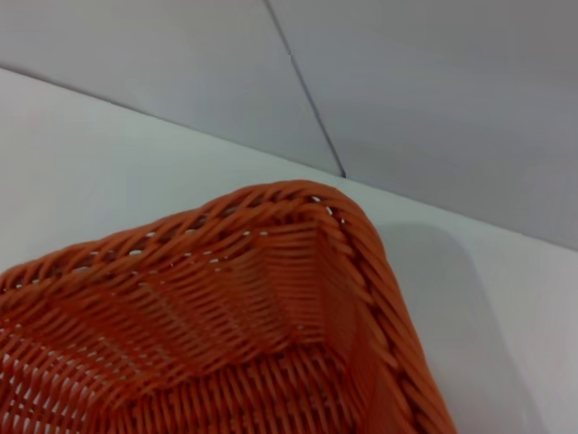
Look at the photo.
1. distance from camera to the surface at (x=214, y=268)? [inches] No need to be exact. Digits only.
10
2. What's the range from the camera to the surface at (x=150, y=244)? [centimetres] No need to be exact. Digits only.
24
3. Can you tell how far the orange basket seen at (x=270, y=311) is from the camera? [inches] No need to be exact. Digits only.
11
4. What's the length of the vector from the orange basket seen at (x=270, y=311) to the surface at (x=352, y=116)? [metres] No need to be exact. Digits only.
0.10
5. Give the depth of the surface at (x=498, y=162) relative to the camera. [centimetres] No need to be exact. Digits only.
23
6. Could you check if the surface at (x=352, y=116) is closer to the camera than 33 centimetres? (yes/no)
yes
